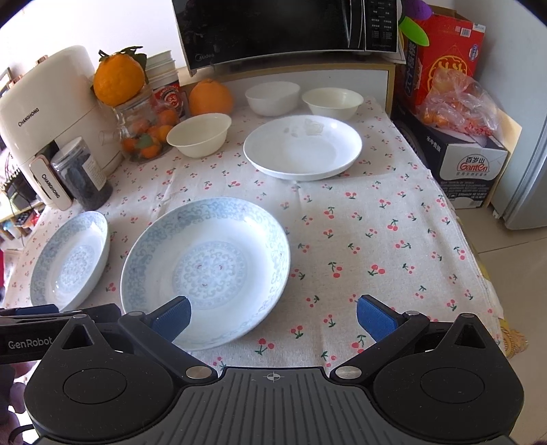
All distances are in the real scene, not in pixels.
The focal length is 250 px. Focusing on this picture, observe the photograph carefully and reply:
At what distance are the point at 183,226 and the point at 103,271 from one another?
122mm

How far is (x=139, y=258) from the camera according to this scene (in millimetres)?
255

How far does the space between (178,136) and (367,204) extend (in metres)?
0.334

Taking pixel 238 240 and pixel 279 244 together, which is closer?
pixel 279 244

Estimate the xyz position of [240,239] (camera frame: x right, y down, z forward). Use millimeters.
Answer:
(-36, 4, 272)

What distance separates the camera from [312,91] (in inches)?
17.60

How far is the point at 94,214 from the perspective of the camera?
1.028ft

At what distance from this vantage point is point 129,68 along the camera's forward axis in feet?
1.003

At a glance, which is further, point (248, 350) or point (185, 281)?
point (185, 281)

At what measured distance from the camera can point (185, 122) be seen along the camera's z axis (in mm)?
416

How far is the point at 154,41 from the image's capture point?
1.513ft

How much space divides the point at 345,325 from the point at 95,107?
528 millimetres

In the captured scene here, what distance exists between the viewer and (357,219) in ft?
0.924

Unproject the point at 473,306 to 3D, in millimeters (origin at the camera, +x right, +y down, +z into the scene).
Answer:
(198, 70, 190)

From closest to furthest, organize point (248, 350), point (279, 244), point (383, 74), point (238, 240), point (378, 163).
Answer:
point (248, 350) < point (279, 244) < point (238, 240) < point (378, 163) < point (383, 74)

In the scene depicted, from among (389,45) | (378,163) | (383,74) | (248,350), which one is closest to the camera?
(248,350)

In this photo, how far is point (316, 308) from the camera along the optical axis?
0.221 meters

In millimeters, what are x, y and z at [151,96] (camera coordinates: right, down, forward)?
(-225, -254, 376)

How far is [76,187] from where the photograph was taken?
12.76 inches

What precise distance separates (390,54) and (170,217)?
0.593 meters

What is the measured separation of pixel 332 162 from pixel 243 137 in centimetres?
17.5

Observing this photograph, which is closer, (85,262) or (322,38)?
(85,262)

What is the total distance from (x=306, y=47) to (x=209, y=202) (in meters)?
0.382
